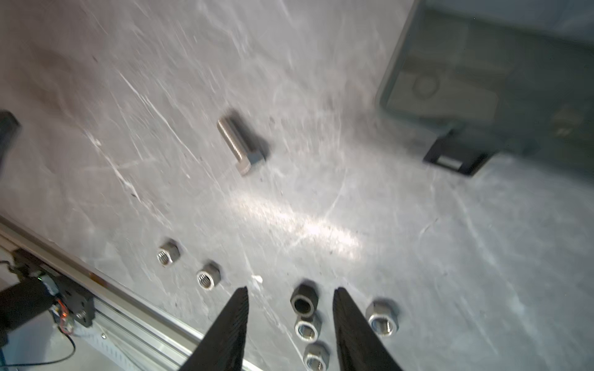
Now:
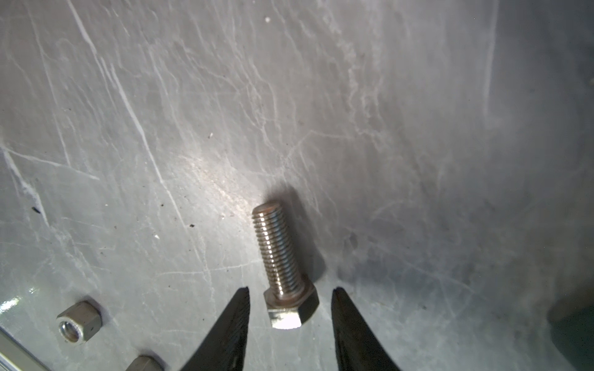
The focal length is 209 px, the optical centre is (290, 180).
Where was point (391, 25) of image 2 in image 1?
[239, 9]
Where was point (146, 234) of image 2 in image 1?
[183, 177]
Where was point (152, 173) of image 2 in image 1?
[175, 140]
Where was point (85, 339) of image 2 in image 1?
[173, 263]
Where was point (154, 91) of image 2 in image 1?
[164, 97]
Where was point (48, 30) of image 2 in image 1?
[119, 96]
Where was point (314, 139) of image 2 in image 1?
[233, 78]
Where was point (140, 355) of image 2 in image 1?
[204, 266]
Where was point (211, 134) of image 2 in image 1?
[192, 103]
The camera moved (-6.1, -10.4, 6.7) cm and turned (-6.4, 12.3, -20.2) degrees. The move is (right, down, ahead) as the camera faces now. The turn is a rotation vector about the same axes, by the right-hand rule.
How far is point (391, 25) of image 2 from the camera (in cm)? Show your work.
In image 1: (239, 9)
Lens distortion: small, but non-square pixels can throw off triangulation
Depth by eye ≈ 7.6 cm
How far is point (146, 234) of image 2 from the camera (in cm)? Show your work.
In image 1: (183, 177)
Lens distortion: small
Corrected for the turn = (183, 177) rotated by (6.4, -12.3, 20.2) degrees = (130, 100)
Shift in y = 100 − 234 = -134 px
Pixels from centre = 100 − 180 = -80 px
Depth = (focal length × move down − pixels from centre × move ahead) ÷ shift = (209 × (-10.4) − (-80) × 6.7) ÷ (-134) = (-2173.6 − (-536)) ÷ (-134) = -1637.6 ÷ (-134) = 12.2 cm
